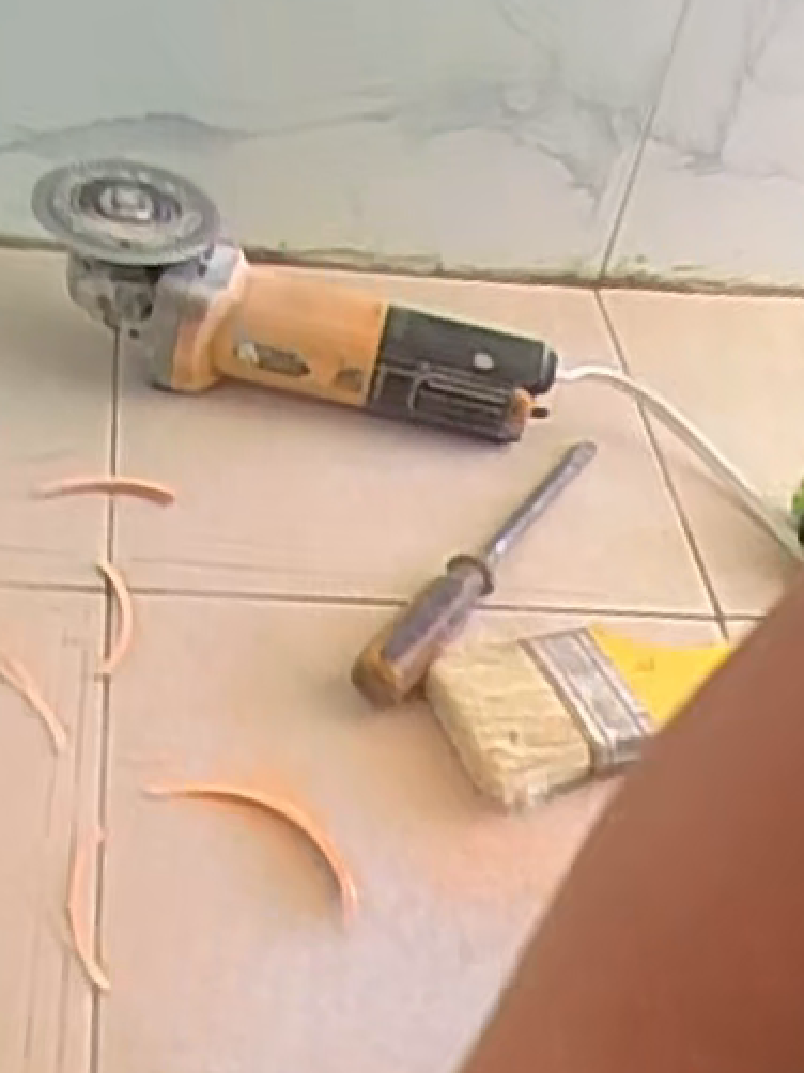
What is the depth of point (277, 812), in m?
0.584
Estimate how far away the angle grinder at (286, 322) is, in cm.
76.4
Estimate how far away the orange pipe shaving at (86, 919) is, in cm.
55.5
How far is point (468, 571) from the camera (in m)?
0.682
